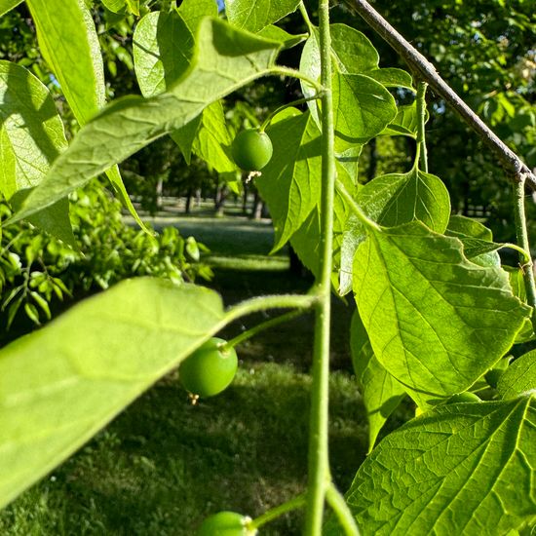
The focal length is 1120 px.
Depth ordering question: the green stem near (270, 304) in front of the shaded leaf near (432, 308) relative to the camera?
yep
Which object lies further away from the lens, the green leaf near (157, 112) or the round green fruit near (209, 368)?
round green fruit
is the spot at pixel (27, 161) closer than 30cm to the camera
yep
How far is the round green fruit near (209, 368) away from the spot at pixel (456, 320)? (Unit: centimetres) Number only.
4.6
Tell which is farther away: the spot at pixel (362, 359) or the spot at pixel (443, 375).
spot at pixel (362, 359)
